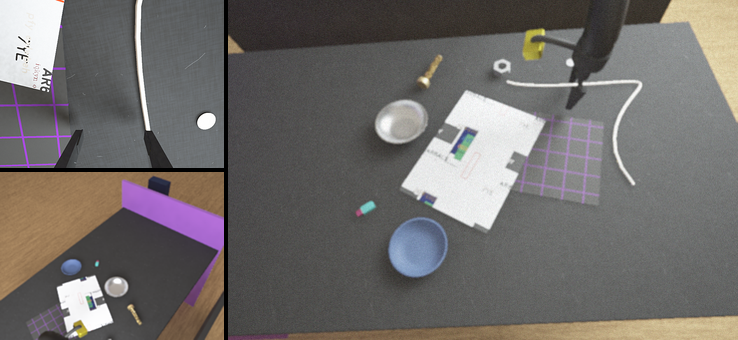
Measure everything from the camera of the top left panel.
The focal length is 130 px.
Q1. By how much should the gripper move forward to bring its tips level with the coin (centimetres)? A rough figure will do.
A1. 2 centimetres

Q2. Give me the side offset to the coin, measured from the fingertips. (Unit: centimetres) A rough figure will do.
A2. 12 centimetres right

